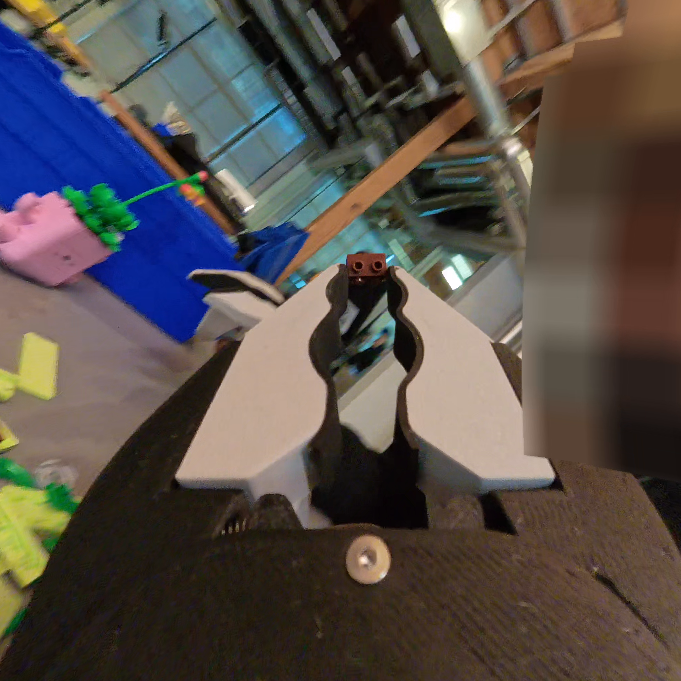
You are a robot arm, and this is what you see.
Input: How far does the spot at <289, 240> lie from the point of view of this shot, in cm?
Output: 213.0
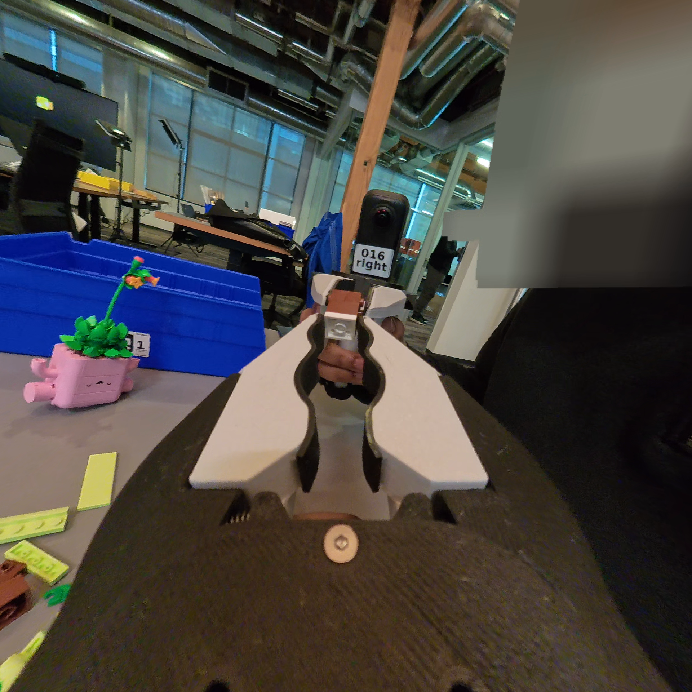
Input: How far does the spot at <499, 13> lie from the point of view of this shot, in cm?
Output: 191.3
